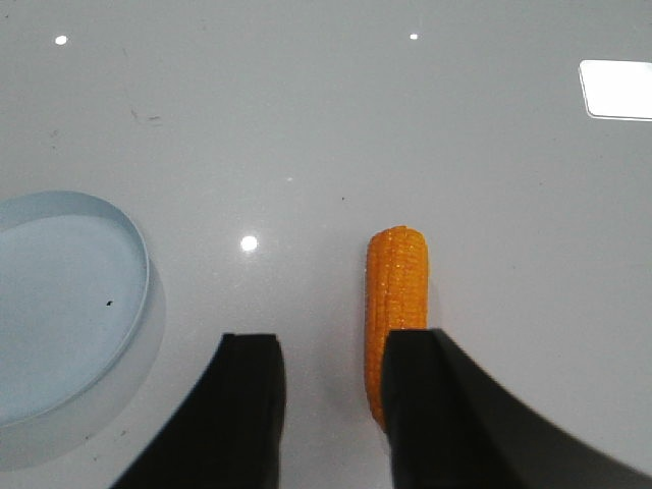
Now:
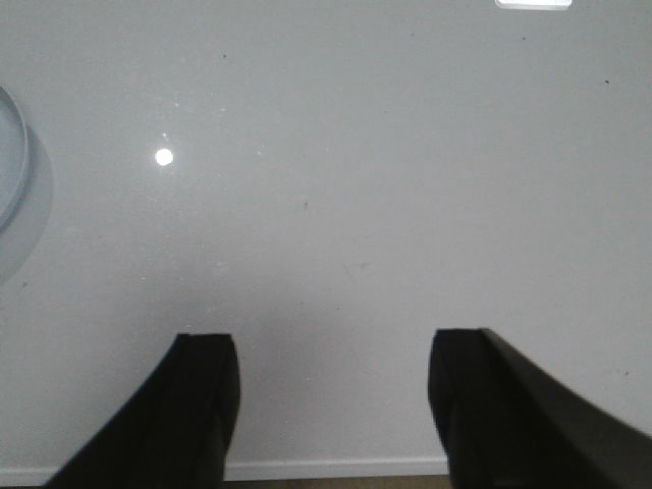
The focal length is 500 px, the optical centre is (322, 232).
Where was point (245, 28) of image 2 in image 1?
[362, 169]
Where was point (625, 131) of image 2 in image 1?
out of view
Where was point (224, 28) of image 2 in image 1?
[342, 168]
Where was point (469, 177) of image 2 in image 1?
[613, 351]
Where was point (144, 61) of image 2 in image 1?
[263, 199]
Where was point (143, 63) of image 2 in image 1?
[261, 201]
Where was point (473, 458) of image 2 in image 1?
on the gripper
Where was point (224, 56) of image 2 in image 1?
[341, 197]
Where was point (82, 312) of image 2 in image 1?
hidden
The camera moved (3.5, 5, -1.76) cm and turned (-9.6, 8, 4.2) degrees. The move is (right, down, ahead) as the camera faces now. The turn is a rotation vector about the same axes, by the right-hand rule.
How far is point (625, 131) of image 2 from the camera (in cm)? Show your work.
In image 1: out of view, so can't triangulate
Depth by eye ≈ 41.0 cm
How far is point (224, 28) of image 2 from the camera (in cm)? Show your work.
In image 1: (342, 168)
Lens distortion: small
With the camera's turn undone = (342, 168) rotated by (9.6, -8, -4.2) degrees = (263, 81)
Disparity in y = 81 − 28 = 53 px
Pixels from centre = 81 − 232 = -151 px
Depth = (focal length × move down − pixels from centre × move ahead) ÷ disparity = (500 × 5 − (-151) × (-1.76)) ÷ 53 = (2500 − 265.76) ÷ 53 = 2234.24 ÷ 53 = 42.2 cm
